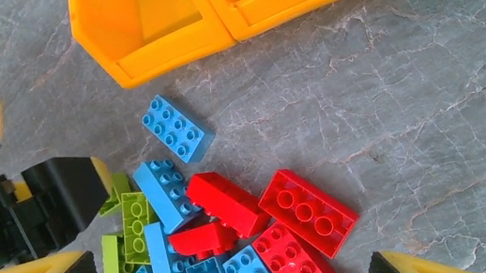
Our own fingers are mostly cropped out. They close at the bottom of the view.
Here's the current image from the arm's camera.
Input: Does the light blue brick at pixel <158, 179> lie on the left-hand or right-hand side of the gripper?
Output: left
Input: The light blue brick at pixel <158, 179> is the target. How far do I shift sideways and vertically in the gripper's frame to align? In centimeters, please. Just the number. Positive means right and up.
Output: (-6.2, -10.2)
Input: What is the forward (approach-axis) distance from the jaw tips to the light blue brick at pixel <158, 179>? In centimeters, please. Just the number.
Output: 19.4
